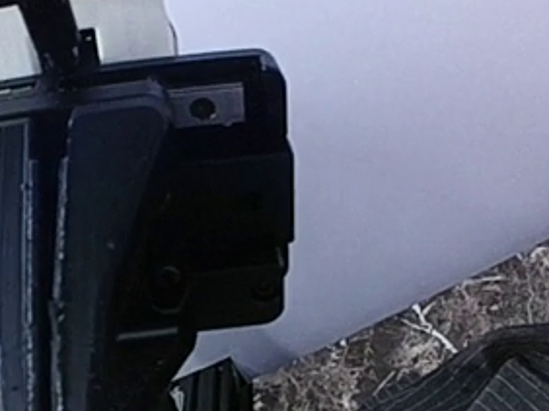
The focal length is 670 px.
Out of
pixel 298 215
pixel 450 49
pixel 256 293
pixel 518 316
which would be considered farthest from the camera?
pixel 298 215

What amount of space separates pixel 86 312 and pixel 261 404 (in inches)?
22.70

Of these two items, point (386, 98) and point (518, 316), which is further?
point (386, 98)

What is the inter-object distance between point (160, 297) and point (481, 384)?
39.0 cm

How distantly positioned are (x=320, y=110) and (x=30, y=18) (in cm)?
52.4

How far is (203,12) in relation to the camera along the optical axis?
23.83 inches

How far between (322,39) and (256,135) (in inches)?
19.05

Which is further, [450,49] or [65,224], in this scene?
[450,49]

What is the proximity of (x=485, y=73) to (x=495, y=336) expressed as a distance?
28.1 cm

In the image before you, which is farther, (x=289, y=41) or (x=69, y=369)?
(x=289, y=41)

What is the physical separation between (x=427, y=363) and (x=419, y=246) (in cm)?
14.6

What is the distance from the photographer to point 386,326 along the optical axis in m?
0.672

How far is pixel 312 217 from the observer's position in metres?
0.680

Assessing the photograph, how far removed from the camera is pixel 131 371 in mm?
139

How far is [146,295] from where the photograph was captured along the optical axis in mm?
148

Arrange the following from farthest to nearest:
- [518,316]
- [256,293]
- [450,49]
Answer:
[450,49] → [518,316] → [256,293]

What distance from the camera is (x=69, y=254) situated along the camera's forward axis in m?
0.112

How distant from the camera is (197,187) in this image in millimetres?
158

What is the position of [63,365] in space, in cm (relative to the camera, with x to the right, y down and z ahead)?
(-3.3, 2.5, 9.9)

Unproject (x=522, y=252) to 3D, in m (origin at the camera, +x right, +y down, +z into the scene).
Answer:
(0.273, 0.045, 0.701)

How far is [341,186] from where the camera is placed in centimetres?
67.1

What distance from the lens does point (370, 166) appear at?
2.181 feet

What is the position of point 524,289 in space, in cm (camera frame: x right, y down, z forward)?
(24.2, 7.4, 61.1)
